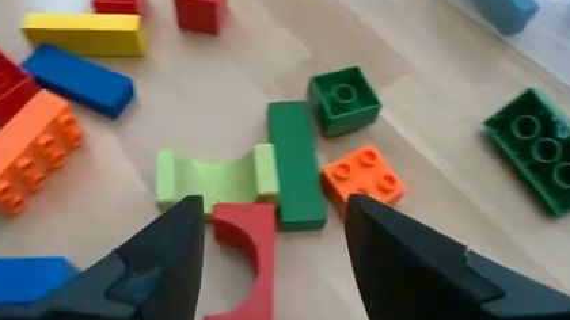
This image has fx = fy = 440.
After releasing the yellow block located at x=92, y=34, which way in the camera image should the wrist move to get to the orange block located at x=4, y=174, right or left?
left
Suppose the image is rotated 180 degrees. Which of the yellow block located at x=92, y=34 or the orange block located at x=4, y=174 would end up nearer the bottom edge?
the yellow block
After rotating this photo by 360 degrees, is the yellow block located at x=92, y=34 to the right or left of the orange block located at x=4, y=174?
right
